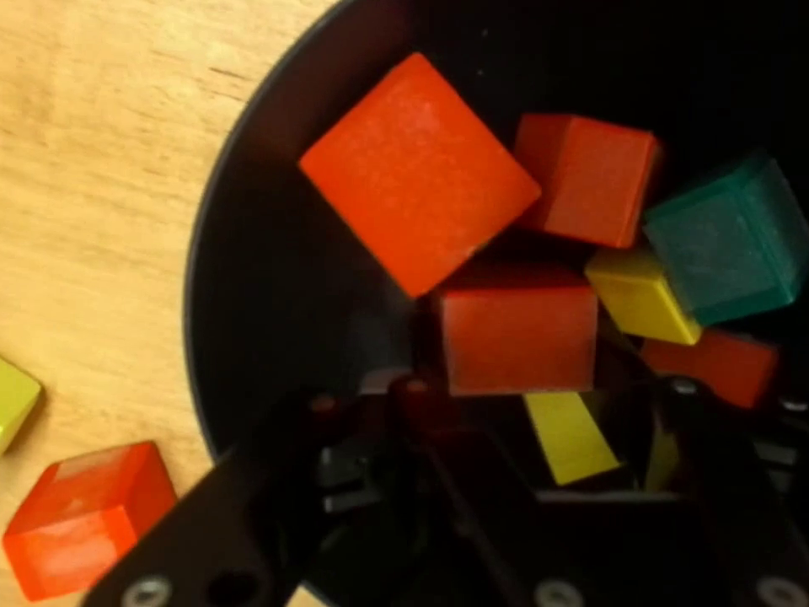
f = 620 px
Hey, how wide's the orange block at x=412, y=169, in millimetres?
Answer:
~40 mm.
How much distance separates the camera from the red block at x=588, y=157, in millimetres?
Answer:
~152 mm.
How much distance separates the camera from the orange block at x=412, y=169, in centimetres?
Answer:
~14.7 cm.
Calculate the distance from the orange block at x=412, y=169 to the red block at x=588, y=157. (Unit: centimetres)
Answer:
~4.4 cm.
